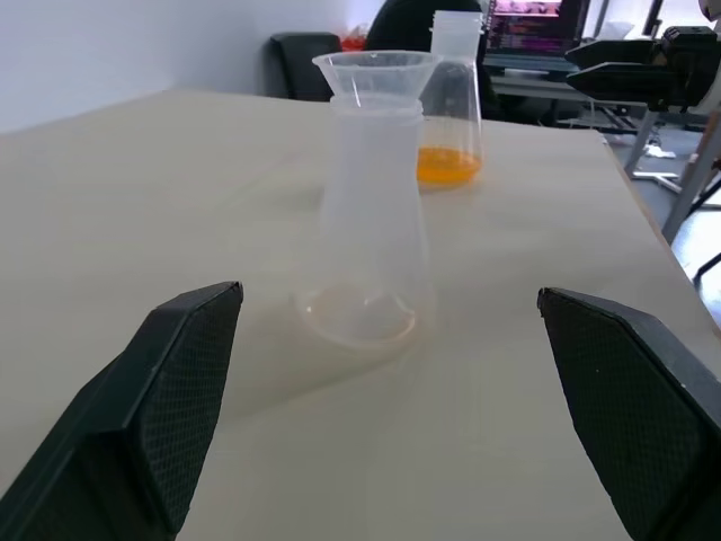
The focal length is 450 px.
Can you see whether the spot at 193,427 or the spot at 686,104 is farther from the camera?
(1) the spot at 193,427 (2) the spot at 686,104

2

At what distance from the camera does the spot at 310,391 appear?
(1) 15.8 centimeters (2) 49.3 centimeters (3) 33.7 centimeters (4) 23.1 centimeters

4

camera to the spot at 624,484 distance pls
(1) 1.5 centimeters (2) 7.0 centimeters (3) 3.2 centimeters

2

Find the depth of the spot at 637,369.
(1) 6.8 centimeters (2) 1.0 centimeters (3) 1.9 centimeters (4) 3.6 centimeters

1

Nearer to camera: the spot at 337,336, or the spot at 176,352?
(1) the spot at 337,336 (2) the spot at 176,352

2

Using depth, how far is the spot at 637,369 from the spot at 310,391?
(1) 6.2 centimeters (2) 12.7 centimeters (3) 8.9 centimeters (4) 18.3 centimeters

4

